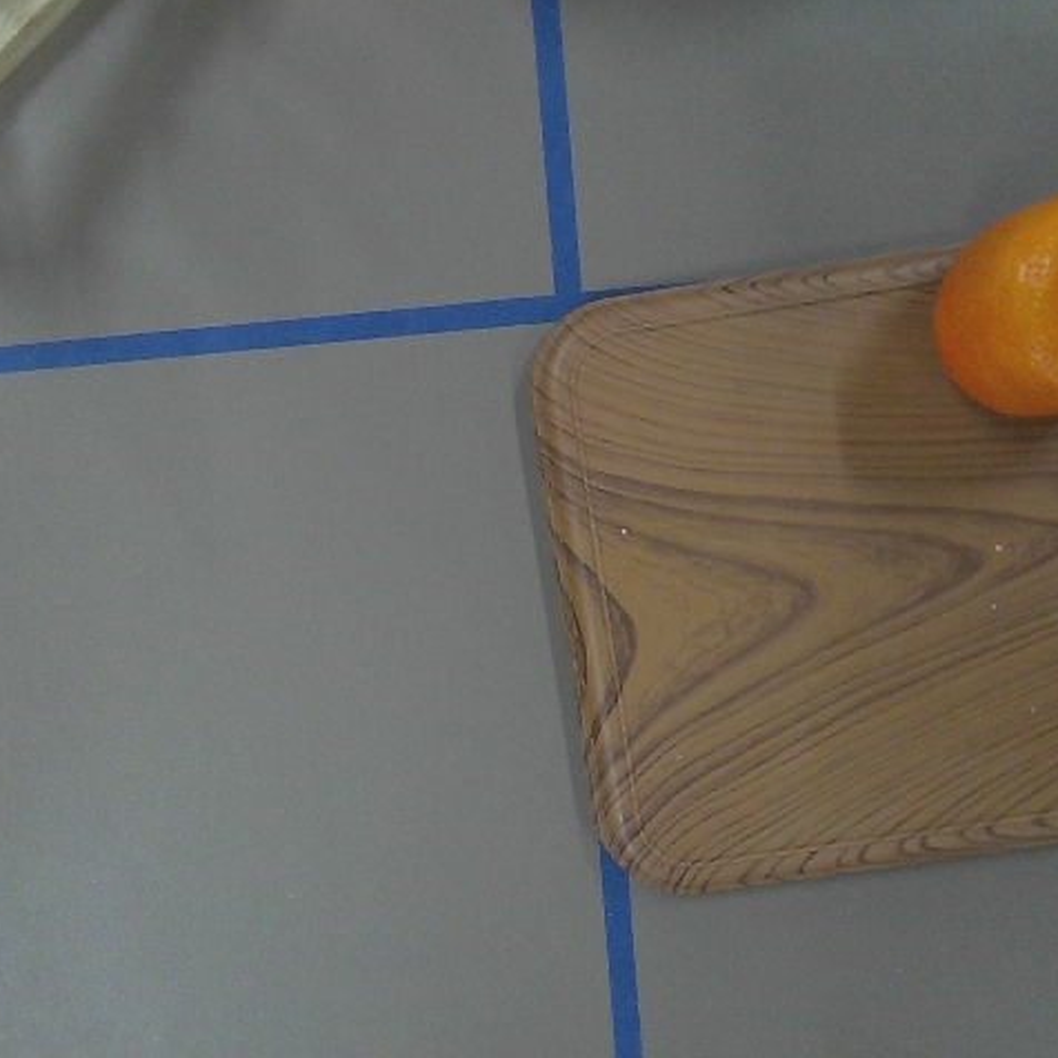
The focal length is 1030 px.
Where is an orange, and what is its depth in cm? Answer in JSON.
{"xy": [1025, 310], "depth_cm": 31.5}
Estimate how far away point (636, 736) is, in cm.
37.1
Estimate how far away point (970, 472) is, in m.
0.363
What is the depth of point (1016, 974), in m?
0.377
